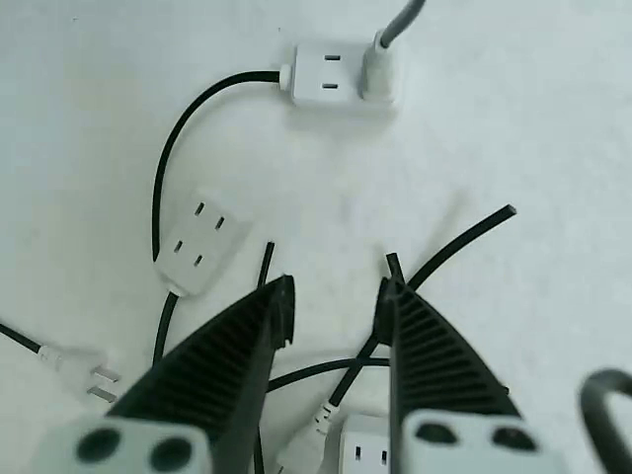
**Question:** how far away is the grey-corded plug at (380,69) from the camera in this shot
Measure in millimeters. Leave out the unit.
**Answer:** 191

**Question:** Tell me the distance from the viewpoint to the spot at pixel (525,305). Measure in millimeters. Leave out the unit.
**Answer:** 204

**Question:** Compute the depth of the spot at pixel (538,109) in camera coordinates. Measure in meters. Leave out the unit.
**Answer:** 0.199

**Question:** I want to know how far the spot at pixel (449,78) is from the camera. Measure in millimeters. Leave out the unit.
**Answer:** 206

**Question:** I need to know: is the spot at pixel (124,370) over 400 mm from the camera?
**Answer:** nope

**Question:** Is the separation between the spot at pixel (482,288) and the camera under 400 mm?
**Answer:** yep

